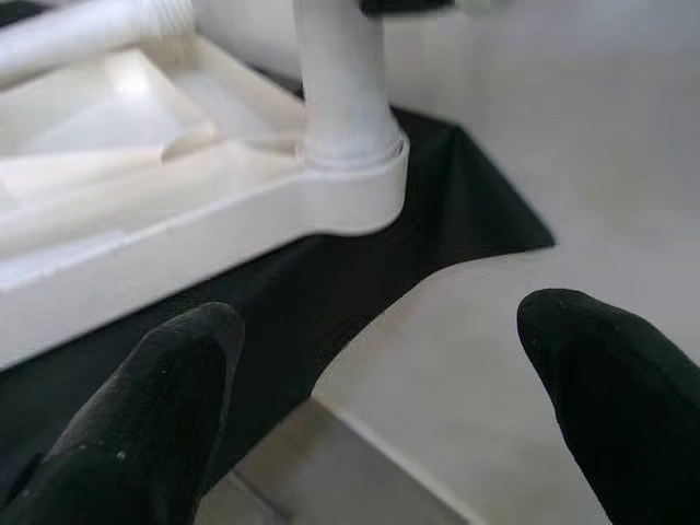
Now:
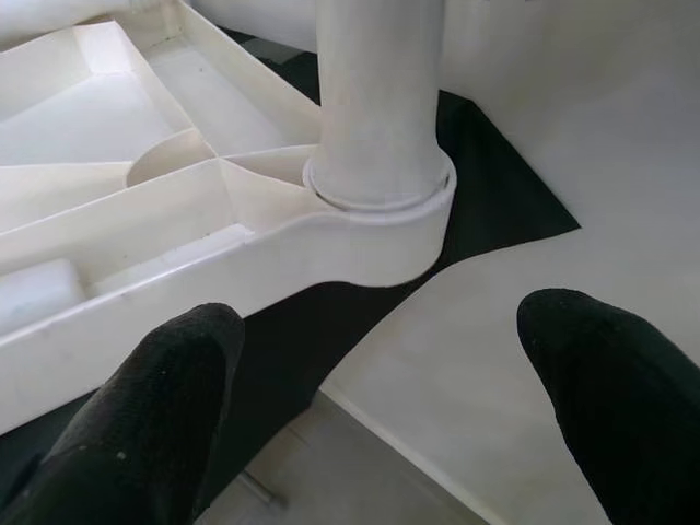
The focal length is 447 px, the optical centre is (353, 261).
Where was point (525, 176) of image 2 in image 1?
[507, 194]
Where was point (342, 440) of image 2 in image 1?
[348, 460]
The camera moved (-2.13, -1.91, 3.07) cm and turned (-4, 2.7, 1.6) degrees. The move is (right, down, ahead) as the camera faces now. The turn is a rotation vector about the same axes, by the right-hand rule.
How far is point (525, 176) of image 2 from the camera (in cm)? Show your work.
Match in image 1: (507, 194)
Lens distortion: small
With the camera's turn undone = (507, 194) rotated by (4, -2.7, -1.6) degrees = (483, 159)
Shift in x = 483 - 525 = -42 px
Pixels from centre = 483 - 353 = 130 px
Depth = (focal length * move right - pixels from centre * move ahead) / shift = (447 * (-2.13) - 130 * 3.07) / (-42) = (-952.11 - 399.1) / (-42) = -1351.21 / (-42) = 32.2 cm
